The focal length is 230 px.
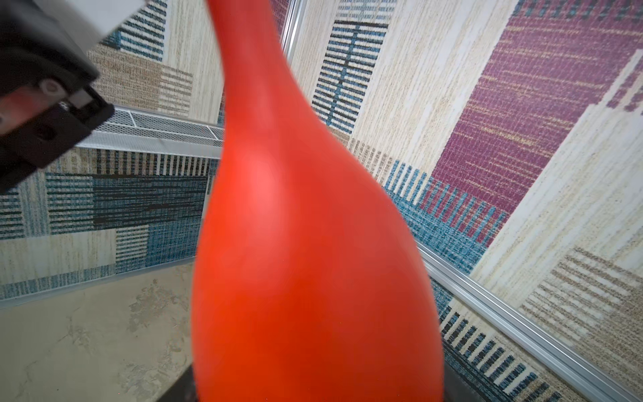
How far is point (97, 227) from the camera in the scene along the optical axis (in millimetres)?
561

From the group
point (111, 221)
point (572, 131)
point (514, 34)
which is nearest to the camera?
point (572, 131)

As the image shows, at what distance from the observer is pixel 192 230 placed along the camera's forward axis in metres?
0.743

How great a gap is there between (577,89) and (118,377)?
0.845 m

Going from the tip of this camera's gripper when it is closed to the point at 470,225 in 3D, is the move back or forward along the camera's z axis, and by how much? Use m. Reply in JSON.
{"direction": "forward", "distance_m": 0.296}

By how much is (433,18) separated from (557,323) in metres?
0.493

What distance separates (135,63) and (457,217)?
2.288ft

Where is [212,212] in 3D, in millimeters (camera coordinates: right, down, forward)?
(-28, 3, 61)

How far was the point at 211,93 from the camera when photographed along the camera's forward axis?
0.595 metres

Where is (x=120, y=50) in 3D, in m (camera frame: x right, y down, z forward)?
(-0.391, -0.274, 0.448)

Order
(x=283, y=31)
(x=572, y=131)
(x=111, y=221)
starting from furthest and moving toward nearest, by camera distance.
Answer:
(x=283, y=31) > (x=111, y=221) > (x=572, y=131)

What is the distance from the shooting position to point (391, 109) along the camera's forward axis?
0.467m

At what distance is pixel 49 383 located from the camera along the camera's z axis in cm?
38.5

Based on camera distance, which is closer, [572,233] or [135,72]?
[572,233]

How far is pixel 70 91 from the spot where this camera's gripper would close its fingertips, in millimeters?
149

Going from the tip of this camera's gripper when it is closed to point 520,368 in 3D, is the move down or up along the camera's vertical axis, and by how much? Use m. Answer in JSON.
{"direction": "down", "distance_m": 0.205}

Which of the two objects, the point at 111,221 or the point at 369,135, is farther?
the point at 111,221

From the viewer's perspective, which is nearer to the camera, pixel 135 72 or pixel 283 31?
pixel 135 72

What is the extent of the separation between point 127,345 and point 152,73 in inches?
21.40

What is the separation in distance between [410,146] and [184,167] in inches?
23.16

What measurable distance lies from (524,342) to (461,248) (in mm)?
140

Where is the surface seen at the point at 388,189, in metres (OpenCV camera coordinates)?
(0.152, -0.018, 0.488)

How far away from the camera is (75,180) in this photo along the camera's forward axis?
1.621ft

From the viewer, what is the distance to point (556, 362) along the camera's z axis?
0.297 m

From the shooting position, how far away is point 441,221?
422mm

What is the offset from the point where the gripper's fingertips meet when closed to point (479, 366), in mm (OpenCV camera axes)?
(287, 229, 307)

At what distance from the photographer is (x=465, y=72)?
0.374 meters
